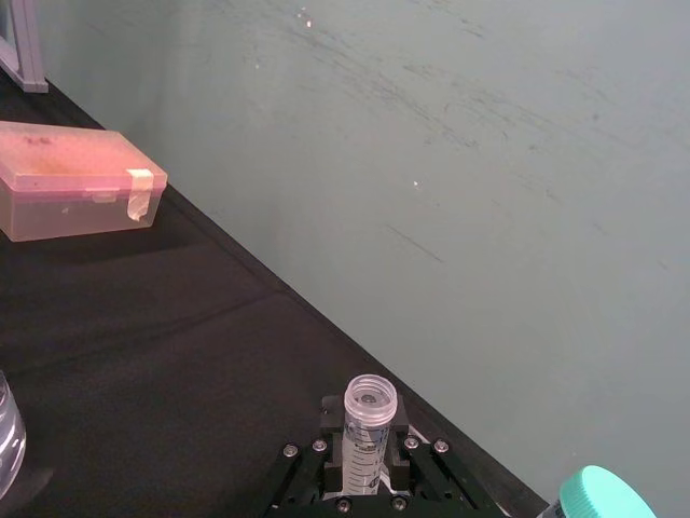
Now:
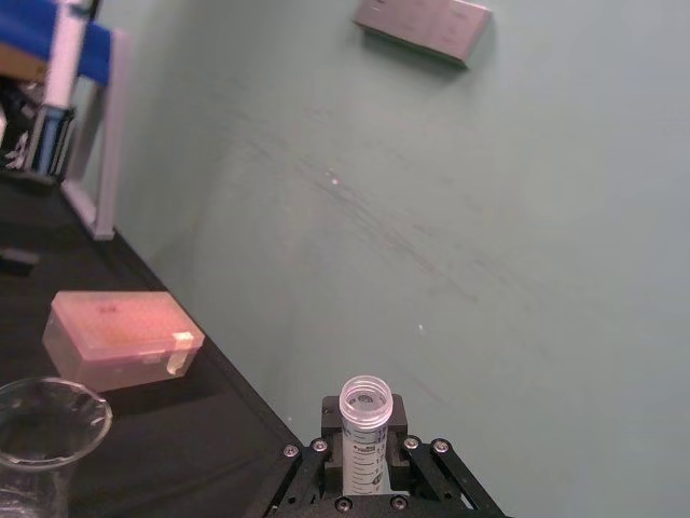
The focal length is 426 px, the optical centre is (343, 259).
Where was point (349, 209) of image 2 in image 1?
[329, 57]
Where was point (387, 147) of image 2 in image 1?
out of view
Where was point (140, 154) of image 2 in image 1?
[79, 22]
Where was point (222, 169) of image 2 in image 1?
[177, 27]
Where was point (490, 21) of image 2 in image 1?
out of view
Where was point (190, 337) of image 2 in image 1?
[149, 175]
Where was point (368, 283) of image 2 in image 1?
[355, 141]
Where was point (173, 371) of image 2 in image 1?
[136, 218]
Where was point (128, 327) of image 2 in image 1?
[69, 160]
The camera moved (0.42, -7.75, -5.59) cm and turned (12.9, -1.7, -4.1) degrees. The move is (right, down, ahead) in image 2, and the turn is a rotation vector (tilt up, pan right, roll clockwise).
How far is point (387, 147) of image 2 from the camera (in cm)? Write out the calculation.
Same point in image 1: out of view, so can't triangulate
Estimated depth ≈ 79.1 cm
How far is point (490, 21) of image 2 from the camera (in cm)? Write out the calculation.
Same point in image 1: out of view, so can't triangulate
Estimated depth ≈ 69.2 cm
